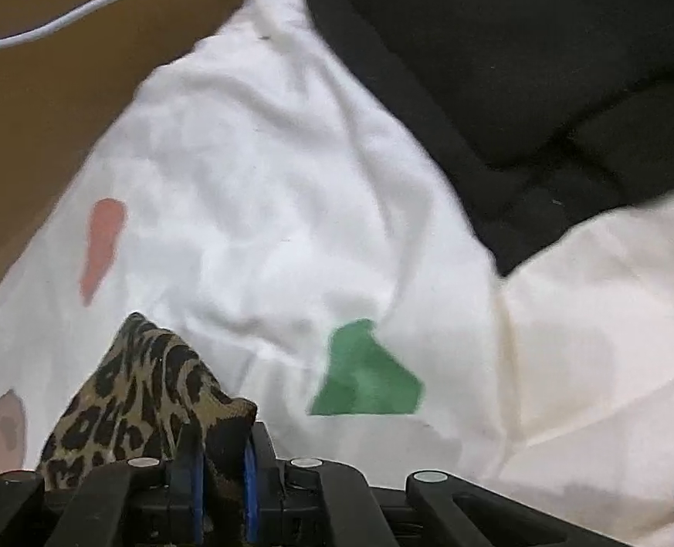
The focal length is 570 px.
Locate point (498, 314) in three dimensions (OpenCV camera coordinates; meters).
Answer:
(0.057, 0.014, 0.197)

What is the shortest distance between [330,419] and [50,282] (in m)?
0.301

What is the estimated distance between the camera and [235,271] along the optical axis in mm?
292

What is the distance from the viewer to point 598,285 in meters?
0.186

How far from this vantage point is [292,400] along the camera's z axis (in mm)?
243

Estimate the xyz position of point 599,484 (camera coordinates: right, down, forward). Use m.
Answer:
(0.084, 0.062, 0.156)

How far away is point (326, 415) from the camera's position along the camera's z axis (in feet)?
0.750

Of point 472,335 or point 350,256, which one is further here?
point 350,256

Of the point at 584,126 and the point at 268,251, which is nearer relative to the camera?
the point at 584,126

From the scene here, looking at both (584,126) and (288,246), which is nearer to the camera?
(584,126)

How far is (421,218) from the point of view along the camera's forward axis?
22.4 cm

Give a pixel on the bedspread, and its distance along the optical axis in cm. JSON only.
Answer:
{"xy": [464, 356], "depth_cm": 19.7}

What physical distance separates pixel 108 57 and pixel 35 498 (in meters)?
0.406

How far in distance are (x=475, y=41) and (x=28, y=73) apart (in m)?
0.352

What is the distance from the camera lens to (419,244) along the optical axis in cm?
22.0

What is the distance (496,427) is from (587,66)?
0.413 feet

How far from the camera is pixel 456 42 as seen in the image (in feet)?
0.713

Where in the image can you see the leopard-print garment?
(147,395)

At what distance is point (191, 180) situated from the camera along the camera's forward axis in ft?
1.122
